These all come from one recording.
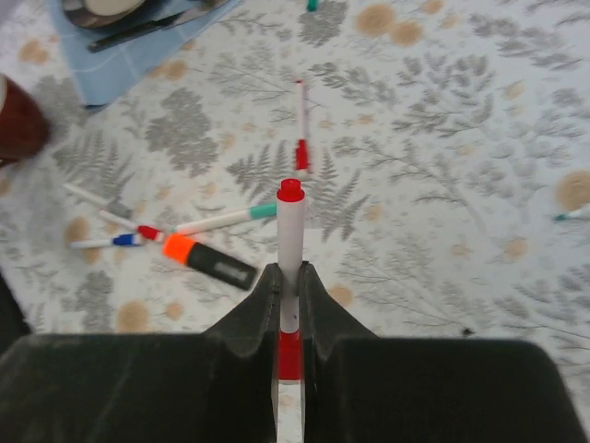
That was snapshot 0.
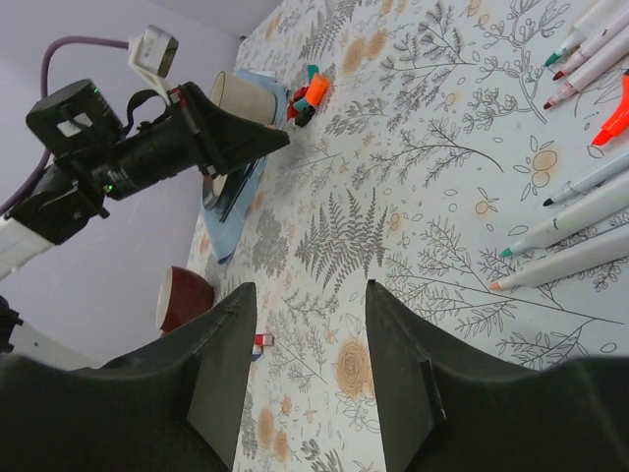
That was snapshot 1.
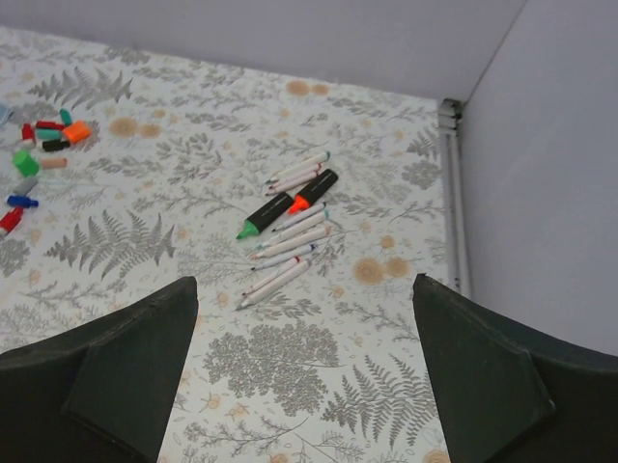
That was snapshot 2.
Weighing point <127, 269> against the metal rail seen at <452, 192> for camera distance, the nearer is point <127, 269>.
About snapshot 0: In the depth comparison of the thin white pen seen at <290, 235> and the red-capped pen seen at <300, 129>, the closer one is the thin white pen.
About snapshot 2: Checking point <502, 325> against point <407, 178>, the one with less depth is point <502, 325>.
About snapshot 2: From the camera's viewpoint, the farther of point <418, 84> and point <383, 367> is point <418, 84>.
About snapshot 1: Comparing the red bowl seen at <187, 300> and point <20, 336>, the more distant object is the red bowl seen at <187, 300>.
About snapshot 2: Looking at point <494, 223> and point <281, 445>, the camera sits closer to point <281, 445>.
